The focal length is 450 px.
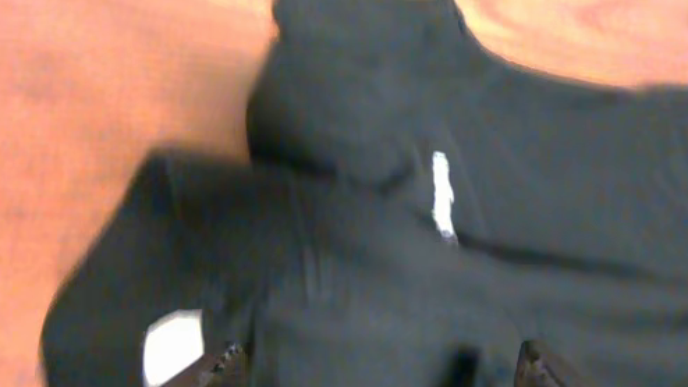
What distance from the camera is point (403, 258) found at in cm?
27.5

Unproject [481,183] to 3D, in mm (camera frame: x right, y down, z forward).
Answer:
(95, -7, 307)

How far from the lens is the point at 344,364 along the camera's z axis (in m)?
0.246

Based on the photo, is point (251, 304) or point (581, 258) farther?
point (581, 258)

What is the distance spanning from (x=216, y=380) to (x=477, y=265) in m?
0.234

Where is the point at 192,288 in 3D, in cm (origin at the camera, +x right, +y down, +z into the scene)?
(-7.9, 5.0, 24.1)

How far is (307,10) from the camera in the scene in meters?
0.317

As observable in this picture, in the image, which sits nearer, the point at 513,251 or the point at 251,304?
the point at 251,304

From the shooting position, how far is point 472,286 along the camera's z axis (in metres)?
0.281

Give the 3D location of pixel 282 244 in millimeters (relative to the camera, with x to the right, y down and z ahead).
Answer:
(-35, 29, 260)

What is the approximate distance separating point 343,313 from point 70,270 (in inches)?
5.53

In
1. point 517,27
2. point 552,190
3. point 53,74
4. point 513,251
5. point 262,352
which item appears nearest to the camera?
point 262,352

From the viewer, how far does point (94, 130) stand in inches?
10.06

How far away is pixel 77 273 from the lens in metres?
0.230

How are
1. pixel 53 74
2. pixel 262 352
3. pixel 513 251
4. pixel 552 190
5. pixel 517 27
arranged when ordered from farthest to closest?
pixel 517 27
pixel 552 190
pixel 513 251
pixel 53 74
pixel 262 352

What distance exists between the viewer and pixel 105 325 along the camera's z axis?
0.741 ft

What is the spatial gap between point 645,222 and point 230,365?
0.355 m

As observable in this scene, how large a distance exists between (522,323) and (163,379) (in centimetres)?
21.1

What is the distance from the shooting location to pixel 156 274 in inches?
9.39

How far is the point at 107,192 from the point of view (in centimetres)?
24.7

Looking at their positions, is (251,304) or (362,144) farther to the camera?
(362,144)

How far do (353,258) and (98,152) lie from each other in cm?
15.1

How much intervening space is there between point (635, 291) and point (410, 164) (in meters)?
0.190
